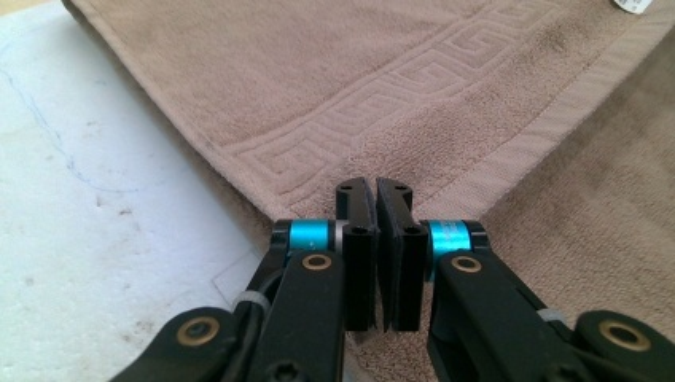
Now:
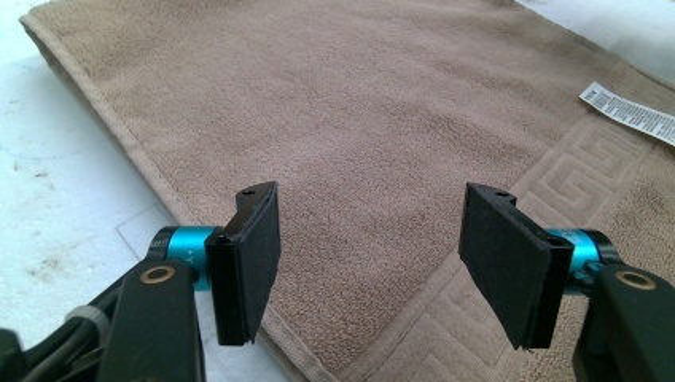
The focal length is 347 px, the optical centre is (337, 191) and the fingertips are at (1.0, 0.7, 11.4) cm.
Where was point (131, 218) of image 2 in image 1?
[227, 268]
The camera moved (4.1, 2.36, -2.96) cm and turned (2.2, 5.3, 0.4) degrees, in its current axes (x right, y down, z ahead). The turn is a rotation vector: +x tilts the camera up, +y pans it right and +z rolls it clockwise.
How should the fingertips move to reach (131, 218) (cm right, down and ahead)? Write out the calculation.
In image 1: (227, 268)
Lens distortion: small
Corrected for the turn = (227, 268) rotated by (-2.2, -5.3, -0.4) degrees = (190, 286)
Disparity in y = 286 - 218 = 68 px
Pixels from centre = 286 - 191 = 95 px
Depth = (focal length * move down - pixels from centre * move ahead) / disparity = (347 * 2.36 - 95 * (-2.96)) / 68 = (818.92 - (-281.2)) / 68 = 1100.12 / 68 = 16.2 cm
Right of the camera = (x - centre x) * depth / focal length = (131 - 337) * 16.2 / 347 = -9.6 cm
Down from the camera = (y - centre y) * depth / focal length = (218 - 191) * 16.2 / 347 = 1.3 cm
From the fingertips = (right, down, depth) - fingertips = (-9.6, 1.3, 16.2) - (1.0, 0.7, 11.4) = (-10.6, 0.6, 4.8) cm
If I closed now, would that point be between the fingertips? no
